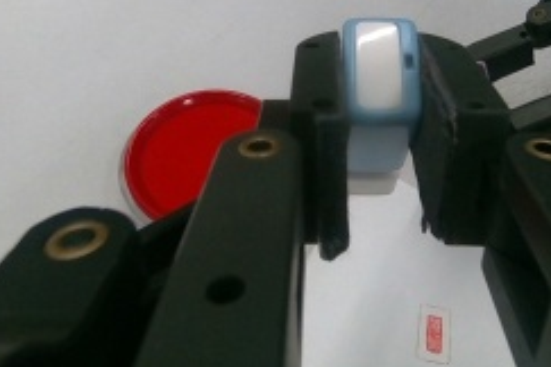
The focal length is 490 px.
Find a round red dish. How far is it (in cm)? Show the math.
Location: (184, 130)
Edge pixels: (134, 202), (225, 91)
Apparent size = √((225 − 134)² + (202 − 91)²) = 144 px
Actual size ≈ 6.8 cm
Depth = focal length × actual size ÷ apparent size = 490 × 6.8 ÷ 144 = 23.1 cm
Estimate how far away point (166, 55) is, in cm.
27.7
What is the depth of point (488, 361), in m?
0.194
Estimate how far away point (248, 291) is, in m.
0.053
